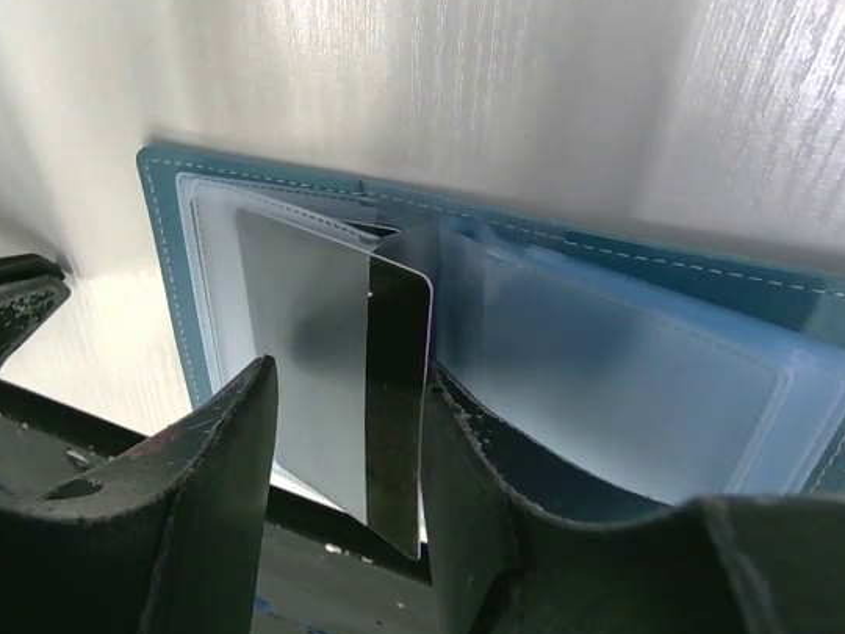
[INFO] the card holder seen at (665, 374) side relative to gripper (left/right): Right
